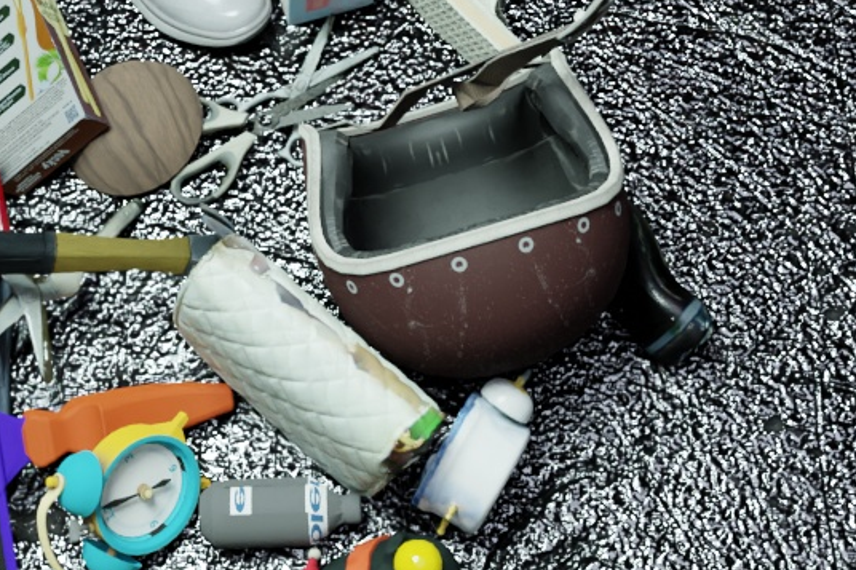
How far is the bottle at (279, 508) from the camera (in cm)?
101.4
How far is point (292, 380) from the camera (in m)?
0.97
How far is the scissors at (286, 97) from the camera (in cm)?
120.2
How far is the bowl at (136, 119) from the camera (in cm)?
117.7
